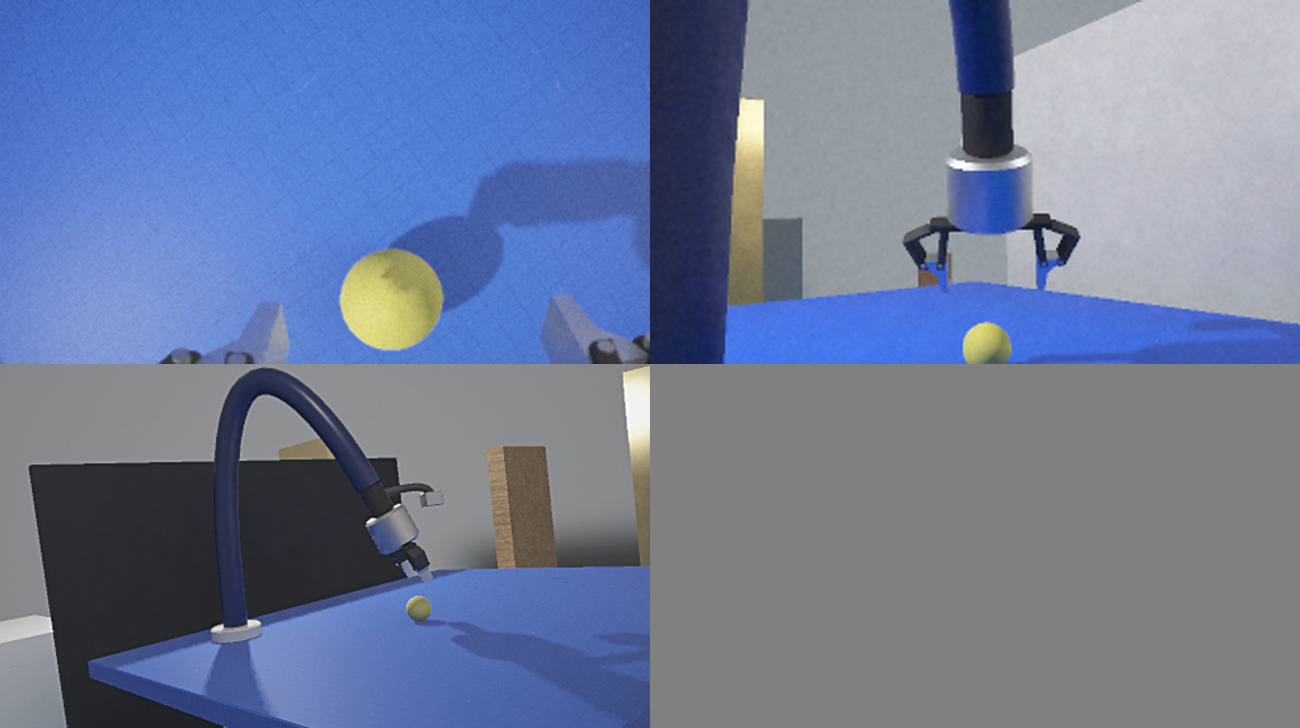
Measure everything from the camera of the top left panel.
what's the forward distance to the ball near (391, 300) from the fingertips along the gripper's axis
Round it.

3 cm ahead.

